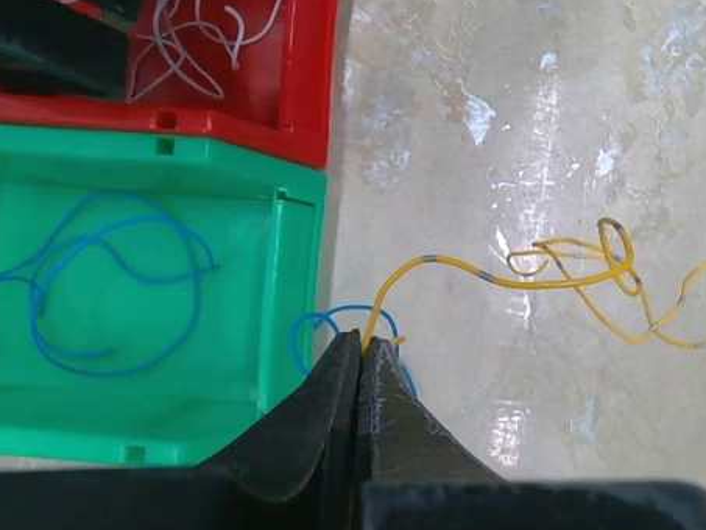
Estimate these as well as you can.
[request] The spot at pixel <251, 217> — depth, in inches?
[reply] 12.0 inches or so.
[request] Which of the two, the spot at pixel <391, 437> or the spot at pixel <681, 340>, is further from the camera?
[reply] Looks like the spot at pixel <681, 340>.
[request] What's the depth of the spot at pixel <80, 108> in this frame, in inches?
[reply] Its depth is about 9.1 inches.
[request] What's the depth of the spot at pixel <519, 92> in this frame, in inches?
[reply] Estimated at 12.0 inches.
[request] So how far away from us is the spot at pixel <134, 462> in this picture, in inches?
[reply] The camera is 8.8 inches from the spot at pixel <134, 462>.
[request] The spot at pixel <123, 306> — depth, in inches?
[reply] Close to 12.0 inches.
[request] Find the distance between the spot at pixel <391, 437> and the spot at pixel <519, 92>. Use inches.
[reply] I get 10.1 inches.
